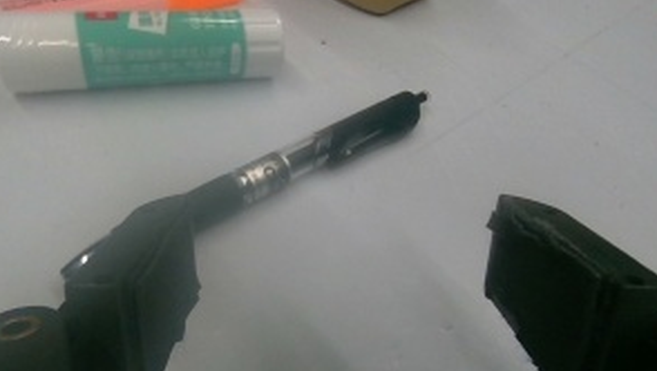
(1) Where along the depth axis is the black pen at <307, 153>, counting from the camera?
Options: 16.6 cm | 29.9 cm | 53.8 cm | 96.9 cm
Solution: 16.6 cm
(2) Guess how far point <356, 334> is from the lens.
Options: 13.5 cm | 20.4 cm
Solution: 13.5 cm
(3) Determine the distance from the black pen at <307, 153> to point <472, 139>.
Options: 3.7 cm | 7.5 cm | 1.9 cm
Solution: 7.5 cm
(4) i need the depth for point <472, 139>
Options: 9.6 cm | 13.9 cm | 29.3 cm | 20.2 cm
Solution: 20.2 cm
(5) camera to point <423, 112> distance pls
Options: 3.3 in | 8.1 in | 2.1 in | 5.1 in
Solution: 8.1 in
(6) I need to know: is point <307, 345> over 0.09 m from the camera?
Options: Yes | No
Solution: Yes
